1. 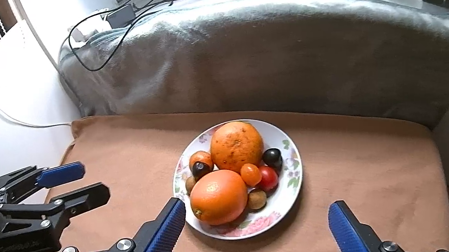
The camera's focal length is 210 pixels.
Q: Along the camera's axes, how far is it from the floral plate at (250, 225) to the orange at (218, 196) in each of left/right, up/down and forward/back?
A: Left by 0.034 meters, up by 0.040 meters and back by 0.017 meters
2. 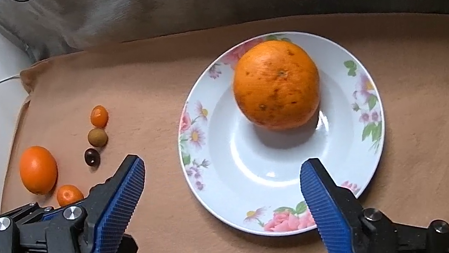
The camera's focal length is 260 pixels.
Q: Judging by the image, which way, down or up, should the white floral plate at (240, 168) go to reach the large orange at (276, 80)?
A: Up
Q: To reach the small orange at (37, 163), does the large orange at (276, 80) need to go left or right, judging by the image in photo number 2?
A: Left
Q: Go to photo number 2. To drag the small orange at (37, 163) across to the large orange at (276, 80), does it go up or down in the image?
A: Up
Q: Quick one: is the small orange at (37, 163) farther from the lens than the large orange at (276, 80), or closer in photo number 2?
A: Farther
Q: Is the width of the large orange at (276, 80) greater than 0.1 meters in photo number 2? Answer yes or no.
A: No
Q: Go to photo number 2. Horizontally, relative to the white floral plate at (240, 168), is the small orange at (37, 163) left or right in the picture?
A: Left
